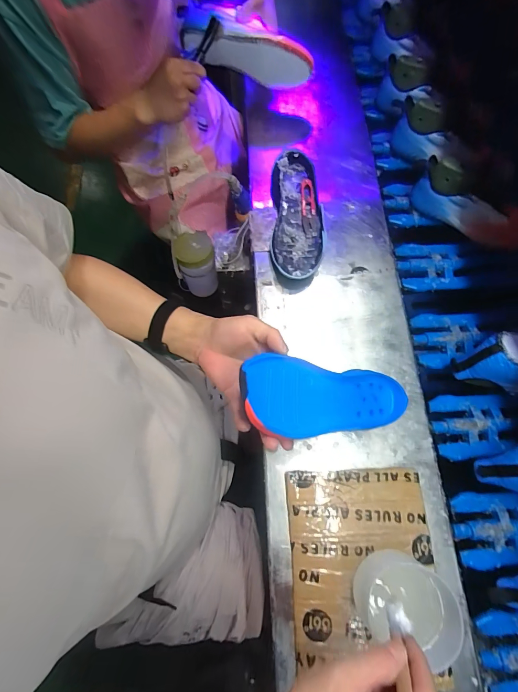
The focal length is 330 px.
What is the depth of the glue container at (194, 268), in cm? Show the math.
Edges: (191, 232), (199, 297)
Actual size ≈ 13.2 cm
Size in the image = √((199 − 191)² + (297 − 232)²) = 65 px
Depth = focal length × actual size ÷ size in the image = 330 × 13.2 ÷ 65 = 67.0 cm
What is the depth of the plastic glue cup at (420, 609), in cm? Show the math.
Edges: (353, 577), (463, 639)
Actual size ≈ 14.2 cm
Size in the image = √((463 − 353)² + (639 − 577)²) = 126 px
Depth = focal length × actual size ÷ size in the image = 330 × 14.2 ÷ 126 = 37.2 cm
